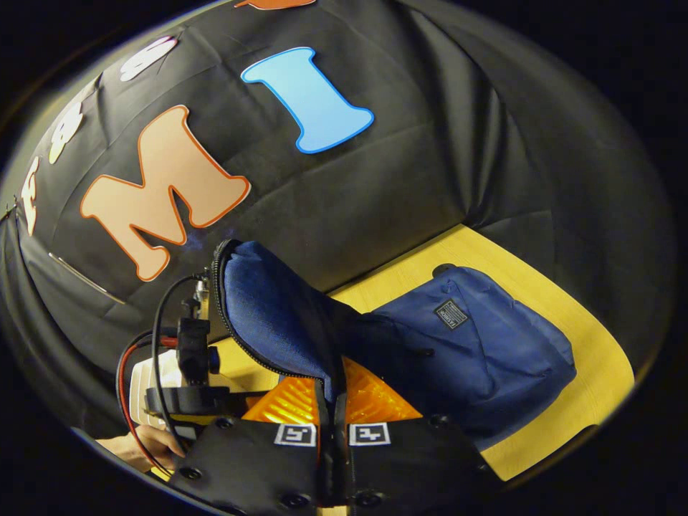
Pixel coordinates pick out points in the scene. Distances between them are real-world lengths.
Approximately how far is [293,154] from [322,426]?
43.3 cm

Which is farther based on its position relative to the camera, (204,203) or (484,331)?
(204,203)

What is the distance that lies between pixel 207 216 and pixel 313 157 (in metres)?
0.24

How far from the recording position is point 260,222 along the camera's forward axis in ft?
1.39

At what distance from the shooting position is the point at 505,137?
39.4cm

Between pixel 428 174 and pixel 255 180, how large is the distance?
1.174 ft

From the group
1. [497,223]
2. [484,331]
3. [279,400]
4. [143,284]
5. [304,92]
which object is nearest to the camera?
[279,400]

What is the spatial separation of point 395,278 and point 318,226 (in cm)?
21.8

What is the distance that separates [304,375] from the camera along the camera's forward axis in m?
0.10

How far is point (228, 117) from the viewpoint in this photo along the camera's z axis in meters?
0.31

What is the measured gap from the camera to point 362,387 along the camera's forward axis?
0.10m

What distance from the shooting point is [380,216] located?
474mm

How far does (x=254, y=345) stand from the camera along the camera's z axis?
0.327ft

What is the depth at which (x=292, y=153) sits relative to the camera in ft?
1.22

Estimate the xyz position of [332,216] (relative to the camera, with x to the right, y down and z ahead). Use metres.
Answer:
(-0.022, -0.094, 0.451)

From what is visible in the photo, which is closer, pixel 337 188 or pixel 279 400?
pixel 279 400

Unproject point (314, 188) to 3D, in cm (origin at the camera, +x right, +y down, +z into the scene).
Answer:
(-5.5, -14.9, 41.4)

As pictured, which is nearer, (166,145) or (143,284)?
(166,145)

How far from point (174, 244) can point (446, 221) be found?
0.64 m

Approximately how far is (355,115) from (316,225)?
26.6 cm

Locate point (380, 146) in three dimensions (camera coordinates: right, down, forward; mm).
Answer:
(73, -247, 396)

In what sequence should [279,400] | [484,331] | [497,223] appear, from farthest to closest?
[497,223] → [484,331] → [279,400]

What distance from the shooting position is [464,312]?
262mm
